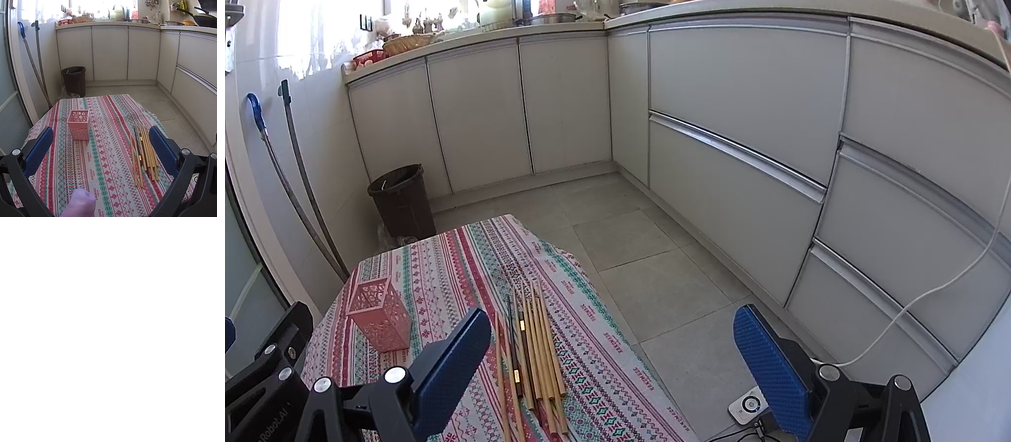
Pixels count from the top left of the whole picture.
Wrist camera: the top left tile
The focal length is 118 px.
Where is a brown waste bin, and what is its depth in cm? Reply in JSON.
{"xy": [74, 80], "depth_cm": 110.7}
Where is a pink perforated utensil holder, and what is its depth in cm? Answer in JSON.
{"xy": [79, 125], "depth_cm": 39.4}
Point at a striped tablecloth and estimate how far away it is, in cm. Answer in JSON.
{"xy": [101, 161], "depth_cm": 35.2}
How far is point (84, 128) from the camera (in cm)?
40.1
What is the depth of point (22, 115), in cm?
47.2
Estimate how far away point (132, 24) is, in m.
1.08
